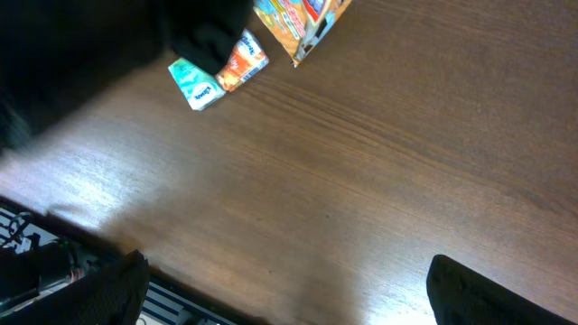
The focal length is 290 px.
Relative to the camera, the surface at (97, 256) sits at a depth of 18.9 in.
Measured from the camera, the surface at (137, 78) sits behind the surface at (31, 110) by 14.9 in.
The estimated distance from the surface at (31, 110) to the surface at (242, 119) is 13.9 in.
